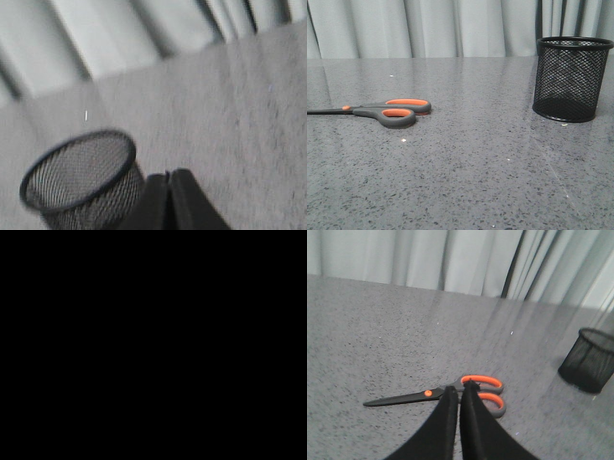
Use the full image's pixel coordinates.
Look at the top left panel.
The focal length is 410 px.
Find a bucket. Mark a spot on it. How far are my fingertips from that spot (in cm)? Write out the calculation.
Where the fingertips would meet: at (173, 202), depth ≈ 11.7 cm
Bucket: at (80, 179), depth ≈ 34.4 cm
Forward = object depth − fingertip depth = 34.4 − 11.7 = 22.7 cm
Right of the fingertips ≈ -7.7 cm
Down from the fingertips ≈ 4.2 cm
Distance = √(forward² + right² + down²) = √(22.7² + (-7.7)² + 4.2²) = 24.3 cm
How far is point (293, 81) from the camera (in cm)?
49.0
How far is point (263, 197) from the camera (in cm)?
34.2
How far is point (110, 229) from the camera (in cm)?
28.5
